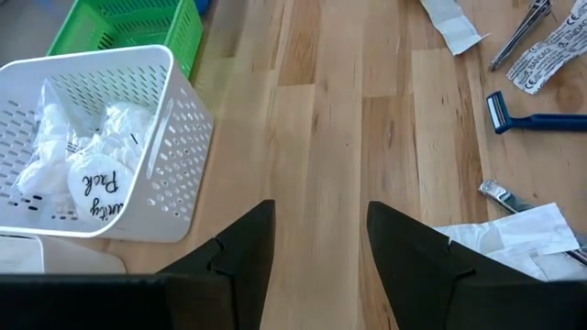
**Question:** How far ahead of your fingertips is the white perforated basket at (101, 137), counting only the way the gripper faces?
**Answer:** ~0.138 m

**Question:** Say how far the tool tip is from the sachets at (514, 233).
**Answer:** ~0.154 m

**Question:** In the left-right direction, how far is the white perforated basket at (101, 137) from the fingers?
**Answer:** left by 0.170 m

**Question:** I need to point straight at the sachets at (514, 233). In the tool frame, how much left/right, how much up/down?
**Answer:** right by 0.130 m / down by 0.048 m

